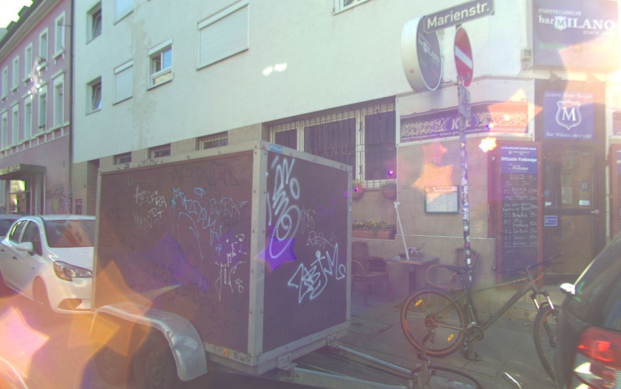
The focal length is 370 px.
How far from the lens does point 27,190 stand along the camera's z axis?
19.3 m

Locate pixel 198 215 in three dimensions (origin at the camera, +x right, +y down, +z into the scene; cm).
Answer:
(-90, 16, 292)

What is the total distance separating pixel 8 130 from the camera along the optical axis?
22184 millimetres

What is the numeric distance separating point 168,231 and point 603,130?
6.21 metres

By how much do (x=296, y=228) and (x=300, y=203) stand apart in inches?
7.7

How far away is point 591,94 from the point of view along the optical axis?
17.8 feet

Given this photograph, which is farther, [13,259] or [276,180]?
[13,259]

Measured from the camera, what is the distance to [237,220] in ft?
8.75

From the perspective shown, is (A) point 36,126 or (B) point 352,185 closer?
(B) point 352,185

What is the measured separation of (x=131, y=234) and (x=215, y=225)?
3.91ft

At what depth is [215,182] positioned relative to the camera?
2832 mm

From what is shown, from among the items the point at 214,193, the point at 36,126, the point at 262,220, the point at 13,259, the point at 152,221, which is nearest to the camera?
the point at 262,220

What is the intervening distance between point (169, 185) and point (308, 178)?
125 centimetres

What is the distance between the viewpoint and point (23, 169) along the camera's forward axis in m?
16.6

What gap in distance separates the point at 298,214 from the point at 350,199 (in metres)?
0.81

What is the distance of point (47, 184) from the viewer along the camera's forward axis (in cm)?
1706

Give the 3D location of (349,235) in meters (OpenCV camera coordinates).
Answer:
(0.37, 0.38, 3.49)

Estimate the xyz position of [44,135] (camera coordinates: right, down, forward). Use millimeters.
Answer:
(-12667, -2715, 17543)

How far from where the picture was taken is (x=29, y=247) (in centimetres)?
533

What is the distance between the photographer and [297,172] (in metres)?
2.89

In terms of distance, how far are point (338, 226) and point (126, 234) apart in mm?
2061

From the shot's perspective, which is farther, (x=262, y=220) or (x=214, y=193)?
(x=214, y=193)

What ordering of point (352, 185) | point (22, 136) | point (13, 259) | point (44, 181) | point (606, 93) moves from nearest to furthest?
point (352, 185)
point (606, 93)
point (13, 259)
point (44, 181)
point (22, 136)
